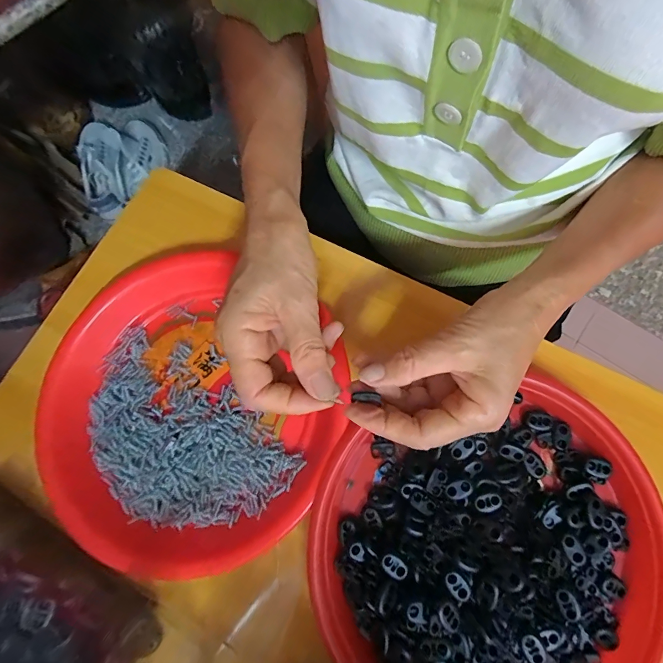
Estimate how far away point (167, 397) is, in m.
0.286
